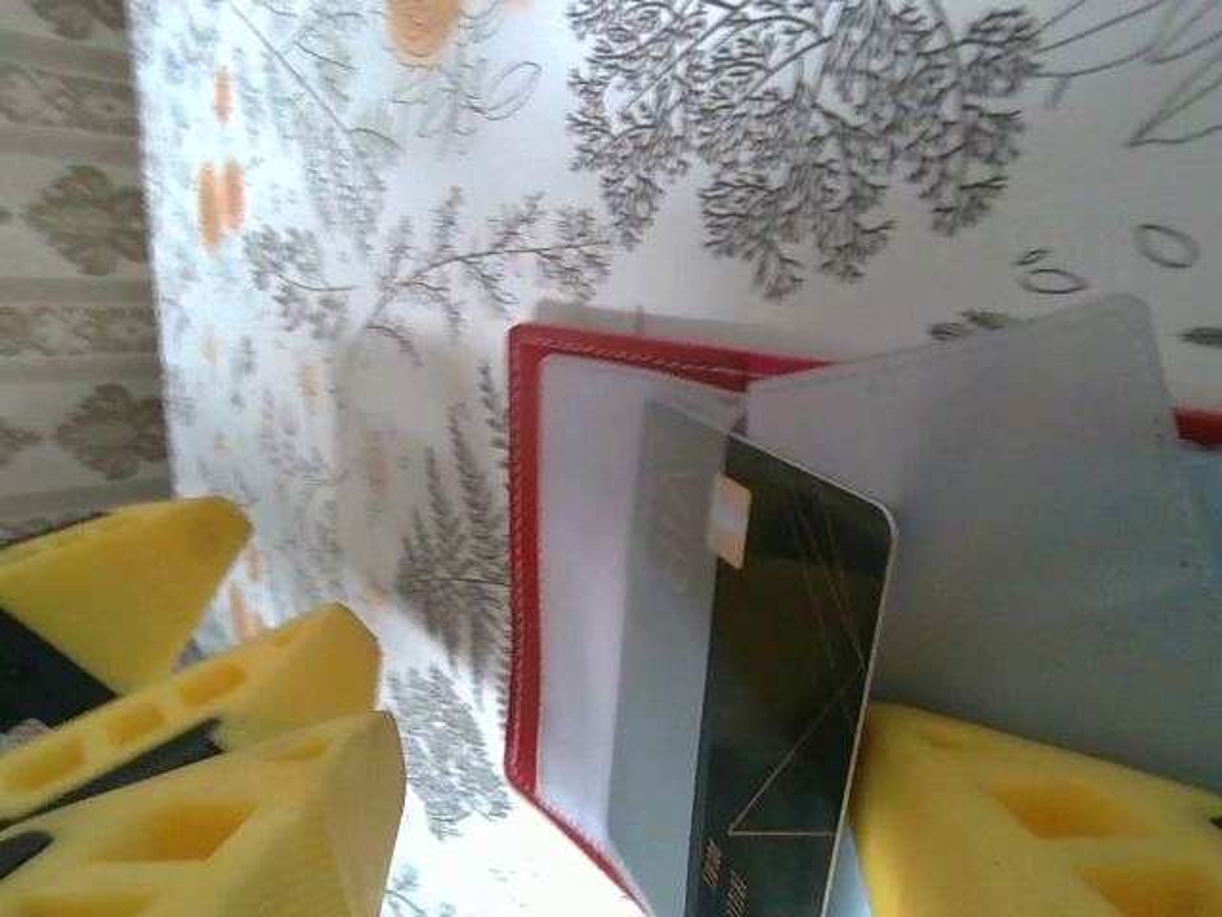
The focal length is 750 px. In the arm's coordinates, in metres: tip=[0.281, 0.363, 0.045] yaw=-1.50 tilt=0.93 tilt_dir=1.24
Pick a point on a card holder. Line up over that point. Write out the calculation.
Card holder: at (520, 575)
Going straight down, the gripper lands at: (734, 696)
Offset right in the image ≈ -0.069 m
Offset up in the image ≈ 0.001 m
Image right, in the arm's axes = (cos(yaw), sin(yaw)) = (cos(-1.50), sin(-1.50)) = (0.071, -0.997)
Image up, in the arm's axes = (-sin(yaw), cos(yaw)) = (0.997, 0.071)
Move = offset right · image right + offset up · image up = -0.069 · (0.071, -0.997) + 0.001 · (0.997, 0.071) = (-0.004, 0.069) m
Target = tip + move = (0.281, 0.363) + (-0.004, 0.069) = (0.277, 0.432) m
Length of the move = √((-0.004)² + 0.069²) = 0.069 m
Already lined up (within 0.02 m)? 0.069 ≥ 0.02, so no
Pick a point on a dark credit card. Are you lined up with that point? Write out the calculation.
Dark credit card: at (793, 709)
Going straight down, the gripper lands at: (734, 696)
Offset right in the image ≈ 0.011 m
Offset up in the image ≈ 0.002 m
Image right, in the arm's axes = (cos(yaw), sin(yaw)) = (cos(-1.50), sin(-1.50)) = (0.071, -0.997)
Image up, in the arm's axes = (-sin(yaw), cos(yaw)) = (0.997, 0.071)
Move = offset right · image right + offset up · image up = 0.011 · (0.071, -0.997) + 0.002 · (0.997, 0.071) = (0.003, -0.011) m
Target = tip + move = (0.281, 0.363) + (0.003, -0.011) = (0.284, 0.352) m
Length of the move = √(0.003² + (-0.011)²) = 0.011 m
Lined up (within 0.02 m)? 0.011 < 0.02, so yes
